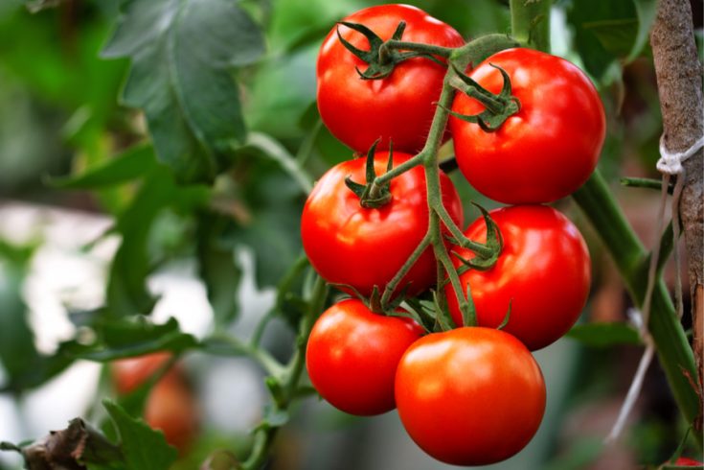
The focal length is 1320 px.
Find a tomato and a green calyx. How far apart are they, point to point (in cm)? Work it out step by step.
Tomato: pixel (370, 228), depth: about 54.7 cm
Green calyx: pixel (380, 52), depth: about 55.1 cm
Offset across the image: about 7.4 cm
Depth offset = 55.1 - 54.7 = 0.4 cm
Distance = sqrt(offset across the image^2 + depth offset^2) = sqrt(7.4^2 + 0.4^2) = 7.4 cm
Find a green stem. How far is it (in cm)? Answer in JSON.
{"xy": [404, 270], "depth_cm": 54.1}
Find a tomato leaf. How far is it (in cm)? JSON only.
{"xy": [129, 339], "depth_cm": 78.0}
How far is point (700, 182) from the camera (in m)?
0.540
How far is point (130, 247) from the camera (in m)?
0.912
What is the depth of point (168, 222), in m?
1.088
